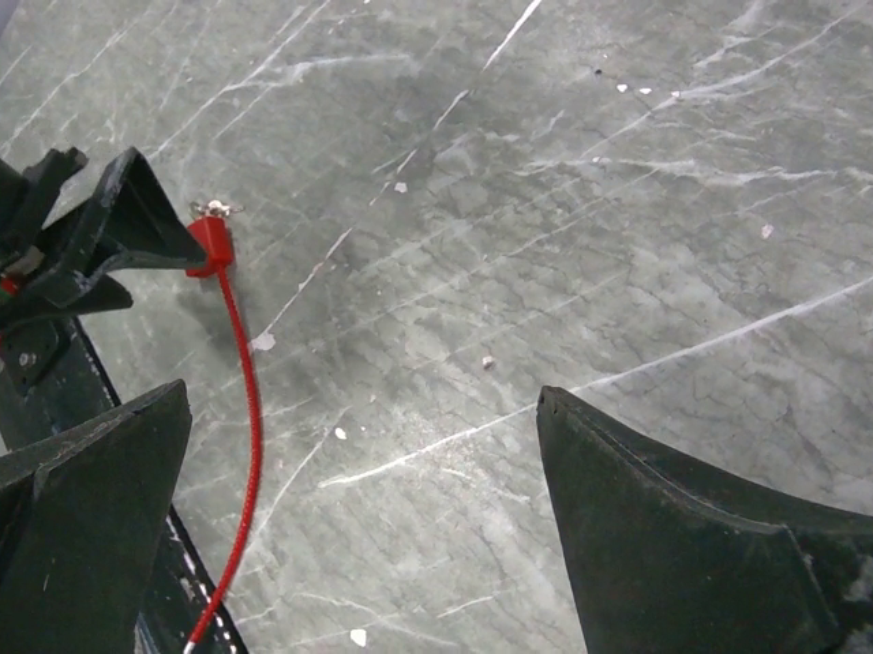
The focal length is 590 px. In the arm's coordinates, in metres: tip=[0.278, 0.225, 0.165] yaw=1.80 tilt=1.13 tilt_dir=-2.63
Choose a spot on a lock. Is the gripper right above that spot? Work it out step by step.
Lock: pixel (210, 245)
Where the gripper would land: (540, 415)
Error right in the picture ≈ -0.202 m
Error up in the picture ≈ 0.112 m
Picture right, in the arm's axes = (cos(yaw), sin(yaw)) = (cos(1.80), sin(1.80)) = (-0.227, 0.974)
Picture up, in the arm's axes = (-sin(yaw), cos(yaw)) = (-0.974, -0.227)
Move = error right × picture right + error up × picture up = -0.202 × (-0.227, 0.974) + 0.112 × (-0.974, -0.227) = (-0.063, -0.222) m
New position = tip + move = (0.278, 0.225) + (-0.063, -0.222) = (0.215, 0.003) m
Distance to move = √((-0.063)² + (-0.222)²) = 0.231 m
Lined up (within 0.02 m)? 0.231 ≥ 0.02, so no
